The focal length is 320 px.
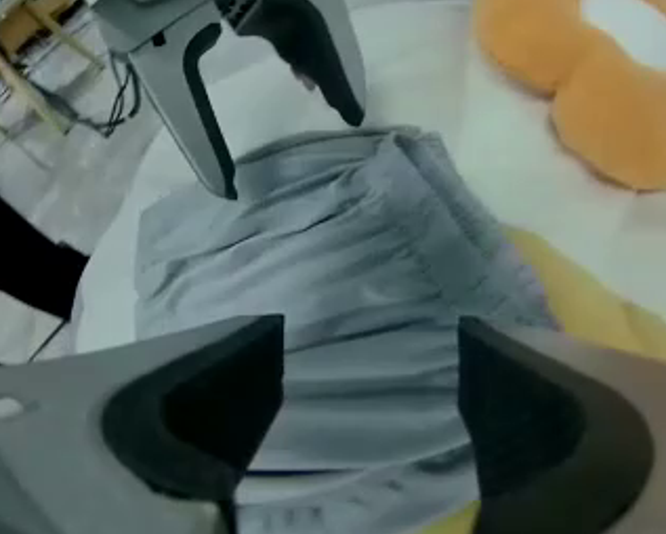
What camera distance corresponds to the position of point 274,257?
0.206 m

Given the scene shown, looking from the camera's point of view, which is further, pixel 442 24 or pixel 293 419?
pixel 442 24

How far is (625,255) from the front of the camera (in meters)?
0.184

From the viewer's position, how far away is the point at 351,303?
17.6 centimetres

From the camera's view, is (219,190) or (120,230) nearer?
(219,190)

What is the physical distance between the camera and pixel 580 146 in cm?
18.3

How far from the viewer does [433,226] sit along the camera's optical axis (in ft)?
0.588

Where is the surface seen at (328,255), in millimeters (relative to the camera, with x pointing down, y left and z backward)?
(-7, 3, -194)

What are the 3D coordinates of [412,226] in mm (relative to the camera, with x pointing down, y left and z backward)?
(-23, -47, -183)

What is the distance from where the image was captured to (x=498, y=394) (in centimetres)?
7.4

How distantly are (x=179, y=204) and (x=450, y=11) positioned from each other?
338 millimetres

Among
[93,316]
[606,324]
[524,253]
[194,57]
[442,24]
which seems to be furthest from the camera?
[93,316]

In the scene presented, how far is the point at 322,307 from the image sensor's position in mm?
181

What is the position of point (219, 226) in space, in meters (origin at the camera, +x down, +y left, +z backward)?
(-0.027, 0.083, -0.228)

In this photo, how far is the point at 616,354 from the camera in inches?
2.09

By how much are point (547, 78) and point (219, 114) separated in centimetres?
30.9

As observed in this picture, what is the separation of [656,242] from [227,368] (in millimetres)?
287

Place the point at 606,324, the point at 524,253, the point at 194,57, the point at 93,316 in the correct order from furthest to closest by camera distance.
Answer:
the point at 93,316, the point at 524,253, the point at 606,324, the point at 194,57

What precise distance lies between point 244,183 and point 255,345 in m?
0.171

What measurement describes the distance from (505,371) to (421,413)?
79 millimetres

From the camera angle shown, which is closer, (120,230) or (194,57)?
(194,57)

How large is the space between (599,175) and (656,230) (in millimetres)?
64

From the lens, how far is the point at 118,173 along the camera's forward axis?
2.407 feet
